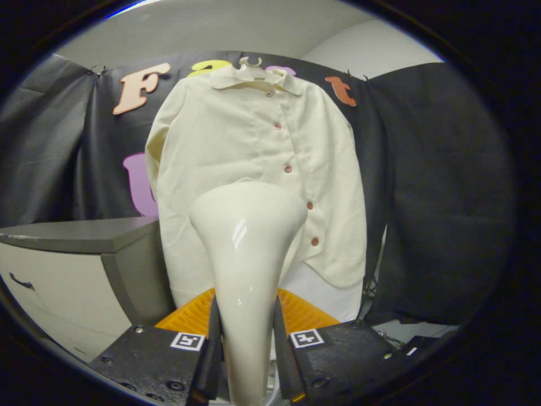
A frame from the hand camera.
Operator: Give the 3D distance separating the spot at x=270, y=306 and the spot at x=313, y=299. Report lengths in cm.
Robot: ~23.6 cm
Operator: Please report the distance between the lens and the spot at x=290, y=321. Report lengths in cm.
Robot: ~8.6 cm
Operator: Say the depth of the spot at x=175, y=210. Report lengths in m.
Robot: ~0.255 m
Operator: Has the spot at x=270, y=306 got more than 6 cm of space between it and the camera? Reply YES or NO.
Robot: YES
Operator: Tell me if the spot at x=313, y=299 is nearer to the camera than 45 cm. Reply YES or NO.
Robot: YES
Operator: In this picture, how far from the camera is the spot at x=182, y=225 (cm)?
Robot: ~25.2 cm
